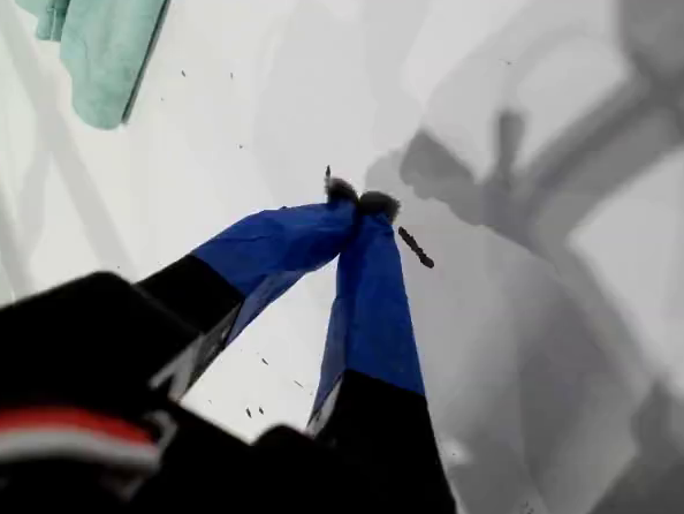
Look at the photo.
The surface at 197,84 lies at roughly 26.0 cm from the camera.
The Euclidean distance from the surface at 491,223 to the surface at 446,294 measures 2.9 cm.
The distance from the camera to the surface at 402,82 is 18.7 cm.
